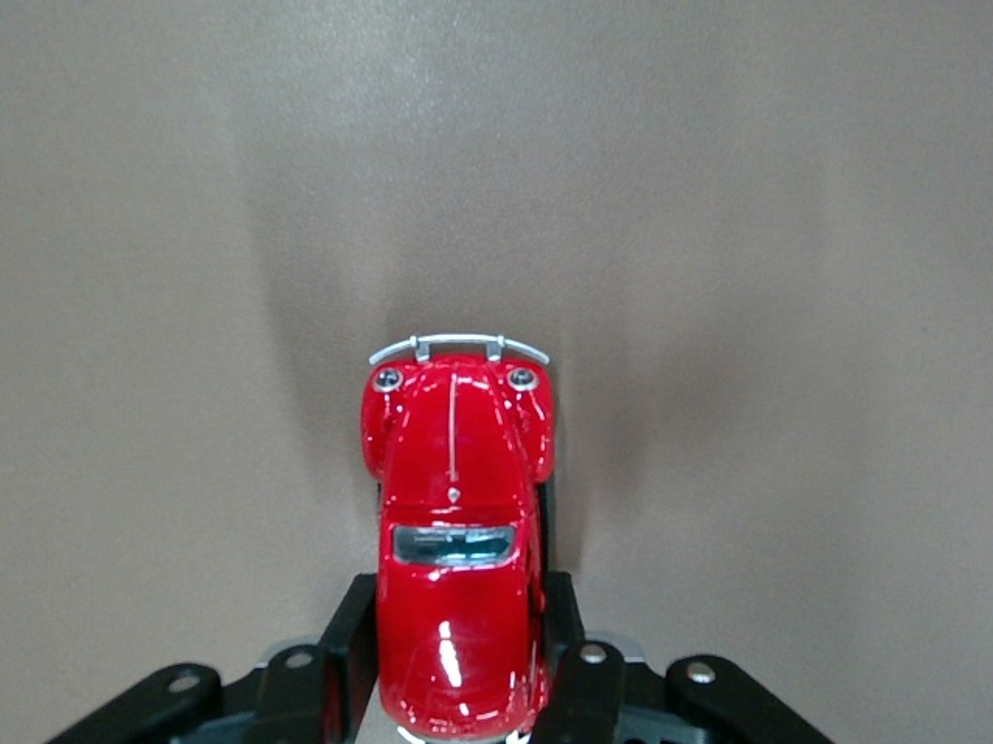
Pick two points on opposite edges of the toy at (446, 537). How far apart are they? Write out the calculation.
Actual size ~ 3.8 cm
Opposite edges: (380, 537), (545, 537)
Size in the image = 545 - 380 = 165 px
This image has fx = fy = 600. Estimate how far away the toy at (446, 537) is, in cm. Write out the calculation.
Depth = focal length * actual size / size in the image = 600 * 3.8 / 165 = 13.8 cm
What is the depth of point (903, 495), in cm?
15.9
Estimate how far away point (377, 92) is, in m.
0.142
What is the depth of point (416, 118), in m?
0.143
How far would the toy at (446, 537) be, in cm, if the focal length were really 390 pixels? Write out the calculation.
Depth = focal length * actual size / size in the image = 390 * 3.8 / 165 = 9.0 cm
